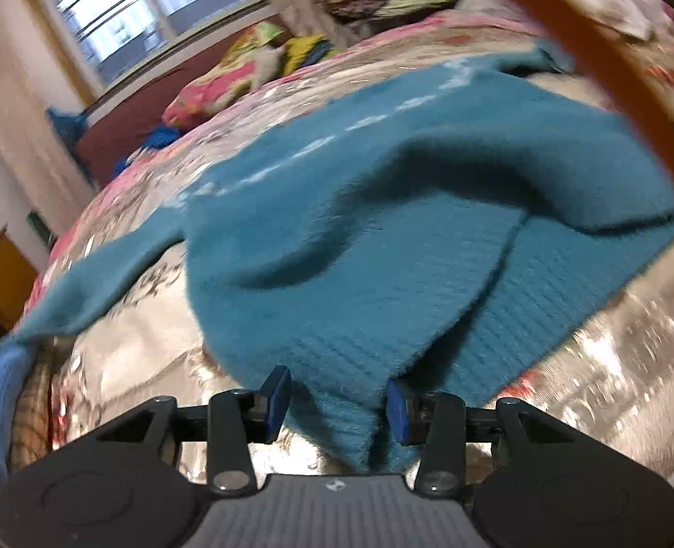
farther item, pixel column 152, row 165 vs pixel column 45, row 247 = pixel column 45, row 247
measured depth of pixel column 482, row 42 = 68.9 cm
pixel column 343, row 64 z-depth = 92.8 cm
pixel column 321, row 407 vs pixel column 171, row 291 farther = pixel column 171, row 291
